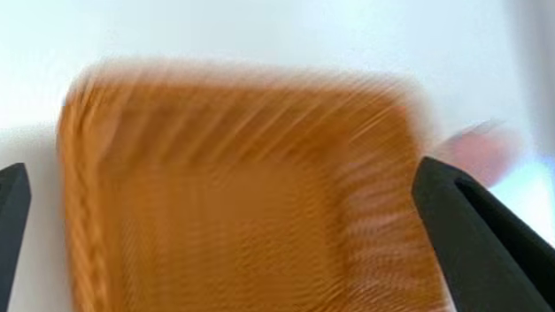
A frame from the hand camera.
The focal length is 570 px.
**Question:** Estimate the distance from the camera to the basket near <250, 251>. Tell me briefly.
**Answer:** Looks like 41.9 centimeters.

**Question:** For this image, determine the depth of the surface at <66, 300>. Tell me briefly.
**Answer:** Depth: 32.4 centimeters.

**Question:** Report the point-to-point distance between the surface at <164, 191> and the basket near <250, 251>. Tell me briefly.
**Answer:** About 8.2 centimeters, straight-line.

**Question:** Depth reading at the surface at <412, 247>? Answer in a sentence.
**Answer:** I'd estimate 43.0 centimeters.

